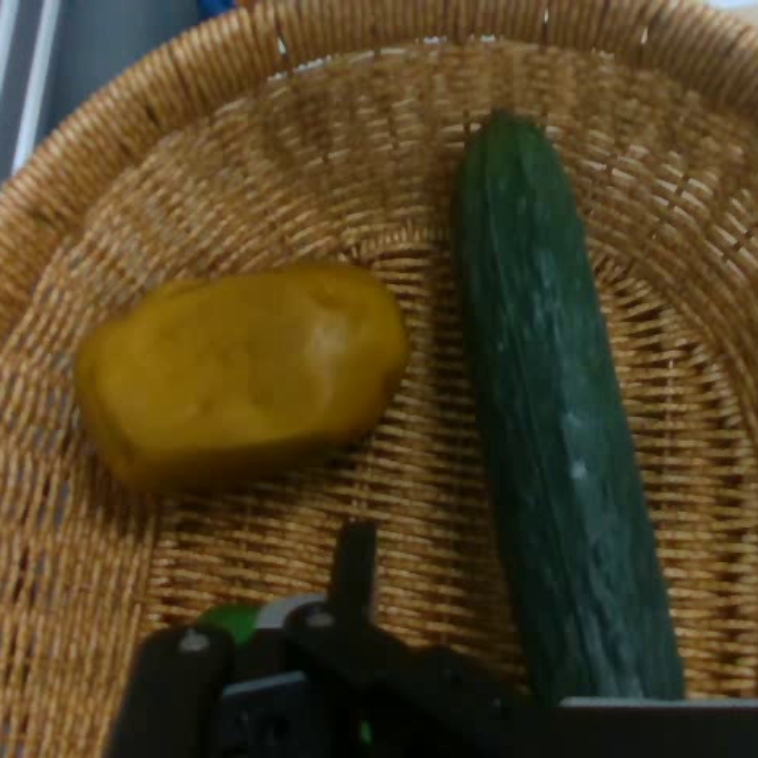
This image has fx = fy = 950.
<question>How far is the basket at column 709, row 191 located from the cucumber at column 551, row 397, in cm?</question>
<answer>7.4 centimeters.</answer>
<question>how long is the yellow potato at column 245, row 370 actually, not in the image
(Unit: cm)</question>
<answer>8.9 centimeters.</answer>
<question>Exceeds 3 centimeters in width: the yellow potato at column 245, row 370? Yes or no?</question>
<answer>Yes.</answer>
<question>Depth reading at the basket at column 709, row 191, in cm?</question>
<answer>25.6 centimeters.</answer>
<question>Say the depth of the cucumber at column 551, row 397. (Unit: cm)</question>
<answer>23.3 centimeters.</answer>
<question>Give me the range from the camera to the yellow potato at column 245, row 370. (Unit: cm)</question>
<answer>24.6 centimeters.</answer>
